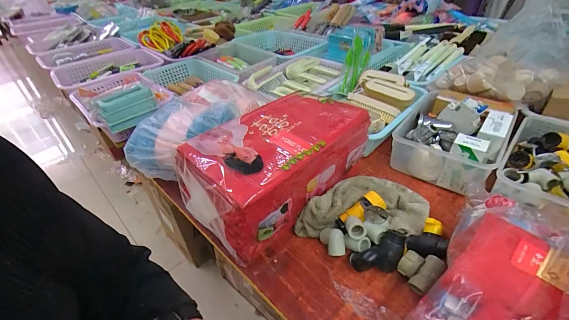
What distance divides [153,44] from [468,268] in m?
1.288

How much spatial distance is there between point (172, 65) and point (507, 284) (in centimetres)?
106.9

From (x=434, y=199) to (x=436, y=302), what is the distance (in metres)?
0.303

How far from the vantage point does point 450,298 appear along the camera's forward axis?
0.296 meters

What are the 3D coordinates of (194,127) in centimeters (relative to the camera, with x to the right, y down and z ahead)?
(-17.8, -6.4, 55.2)

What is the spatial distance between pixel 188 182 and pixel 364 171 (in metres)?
0.381

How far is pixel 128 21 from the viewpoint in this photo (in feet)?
5.462

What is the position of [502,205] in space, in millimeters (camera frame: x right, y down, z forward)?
(293, 62, 395)

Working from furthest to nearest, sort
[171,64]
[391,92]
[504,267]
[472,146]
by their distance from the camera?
[171,64] → [391,92] → [472,146] → [504,267]

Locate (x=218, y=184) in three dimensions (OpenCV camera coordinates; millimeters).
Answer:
(-91, 34, 384)

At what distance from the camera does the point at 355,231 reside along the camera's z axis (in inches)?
17.31

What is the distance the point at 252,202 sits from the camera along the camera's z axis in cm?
37.9

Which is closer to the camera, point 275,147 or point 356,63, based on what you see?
point 275,147

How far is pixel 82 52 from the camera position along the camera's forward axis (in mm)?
1243

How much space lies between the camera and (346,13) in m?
1.173

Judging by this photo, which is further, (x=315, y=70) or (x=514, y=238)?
(x=315, y=70)

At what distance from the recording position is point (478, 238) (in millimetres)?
351

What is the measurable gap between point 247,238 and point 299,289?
108 millimetres

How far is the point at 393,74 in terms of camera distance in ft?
2.573

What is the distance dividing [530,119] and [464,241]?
0.429 meters

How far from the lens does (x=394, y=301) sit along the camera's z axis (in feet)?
1.314

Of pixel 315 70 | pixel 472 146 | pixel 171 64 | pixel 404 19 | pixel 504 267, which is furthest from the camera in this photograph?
pixel 404 19
